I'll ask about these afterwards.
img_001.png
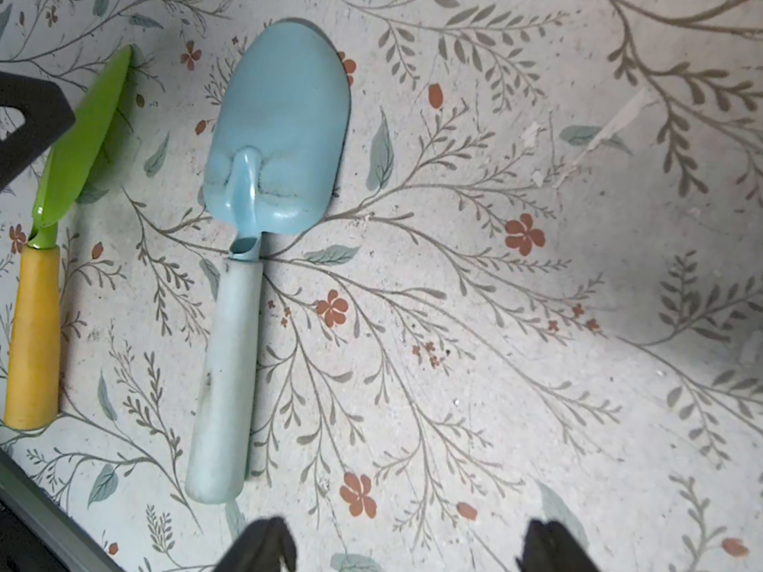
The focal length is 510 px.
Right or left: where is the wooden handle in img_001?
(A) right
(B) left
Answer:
B
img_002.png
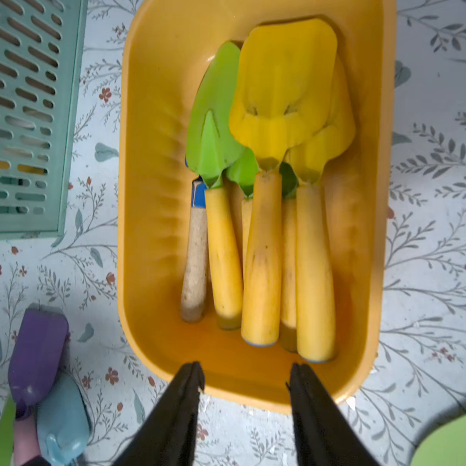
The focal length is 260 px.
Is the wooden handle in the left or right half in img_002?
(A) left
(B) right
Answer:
B
